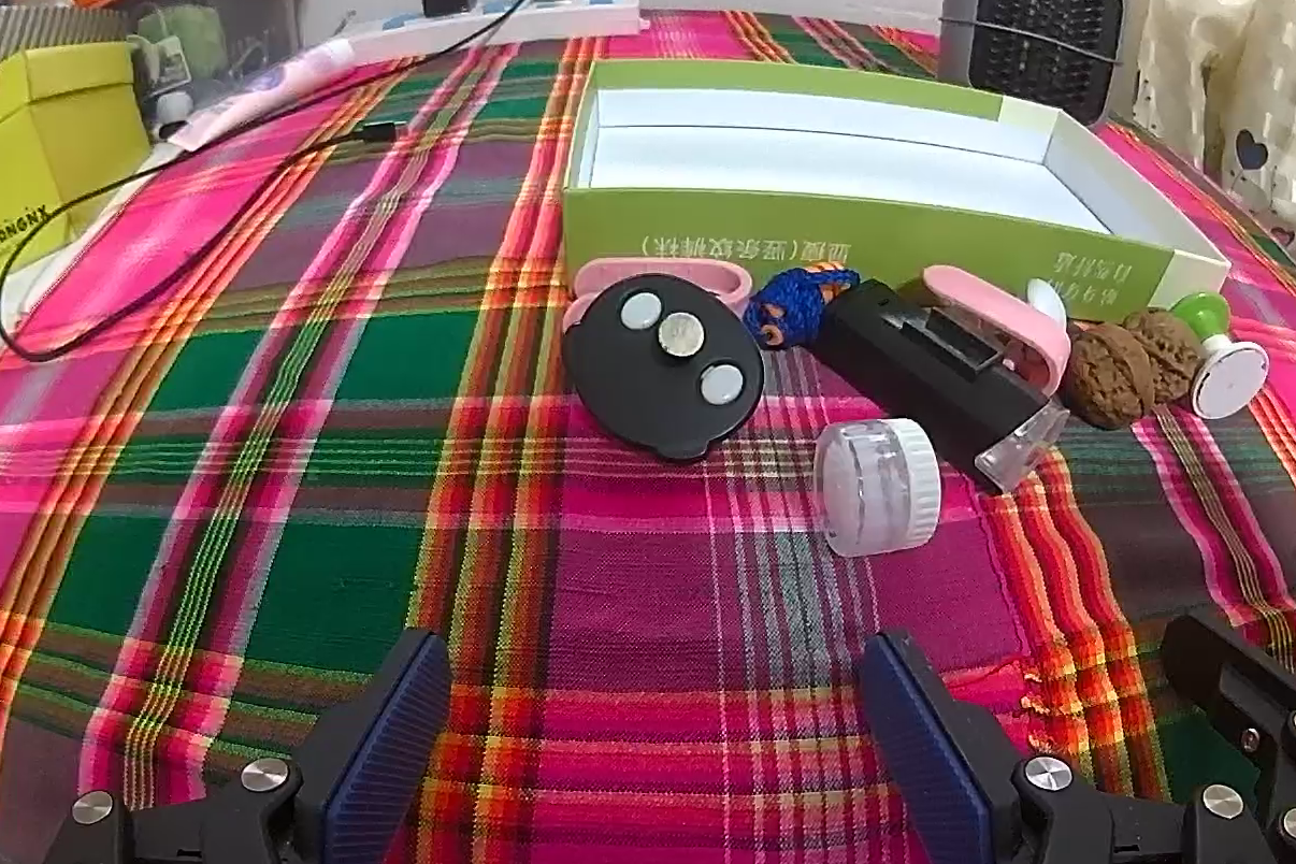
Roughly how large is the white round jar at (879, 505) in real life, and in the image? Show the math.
Physical span ≈ 2.6 cm
Edges: (871, 419), (884, 554)
Span in pixels = √((884 − 871)² + (554 − 419)²) = 136 px
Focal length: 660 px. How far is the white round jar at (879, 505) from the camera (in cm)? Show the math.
Depth = focal length × physical span / span in pixels = 660 × 2.6 / 136 = 12.6 cm
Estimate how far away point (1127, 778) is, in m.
0.098
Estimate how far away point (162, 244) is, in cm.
23.7
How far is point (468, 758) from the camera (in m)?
0.107
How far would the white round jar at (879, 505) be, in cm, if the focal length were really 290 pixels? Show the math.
Depth = focal length × physical span / span in pixels = 290 × 2.6 / 136 = 5.5 cm
